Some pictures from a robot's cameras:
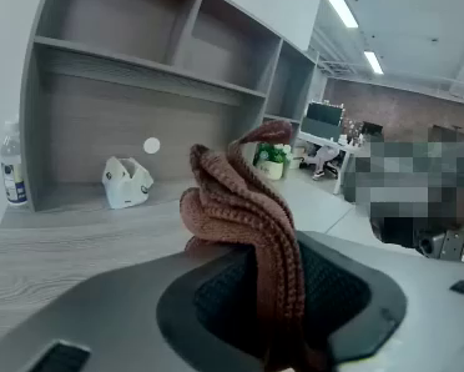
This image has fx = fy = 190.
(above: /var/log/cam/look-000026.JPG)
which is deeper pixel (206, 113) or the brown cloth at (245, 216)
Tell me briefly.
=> Comparing the brown cloth at (245, 216) and pixel (206, 113), the more distant object is pixel (206, 113).
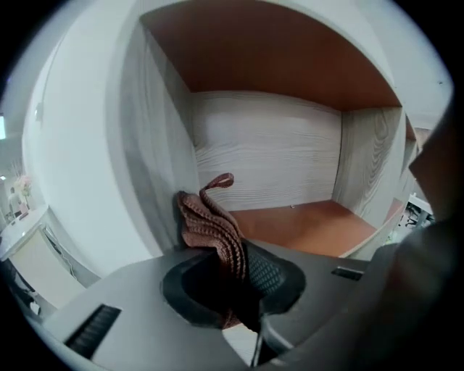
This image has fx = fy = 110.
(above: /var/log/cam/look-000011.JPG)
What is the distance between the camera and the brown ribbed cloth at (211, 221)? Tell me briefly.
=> From the lens, the brown ribbed cloth at (211, 221) is about 91 mm away.
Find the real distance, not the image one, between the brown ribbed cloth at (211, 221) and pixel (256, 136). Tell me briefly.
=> Between the brown ribbed cloth at (211, 221) and pixel (256, 136), the distance is 148 mm.
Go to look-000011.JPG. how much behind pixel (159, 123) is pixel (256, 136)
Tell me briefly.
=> Measured from the camera, pixel (256, 136) sits behind pixel (159, 123) by 93 mm.
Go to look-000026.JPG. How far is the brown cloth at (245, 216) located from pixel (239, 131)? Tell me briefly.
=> Between the brown cloth at (245, 216) and pixel (239, 131), the distance is 654 mm.
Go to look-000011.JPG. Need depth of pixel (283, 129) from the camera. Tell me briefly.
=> In camera coordinates, pixel (283, 129) has a depth of 167 mm.
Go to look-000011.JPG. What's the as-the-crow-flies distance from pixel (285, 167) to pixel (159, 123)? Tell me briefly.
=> The distance separating pixel (285, 167) and pixel (159, 123) is roughly 197 mm.
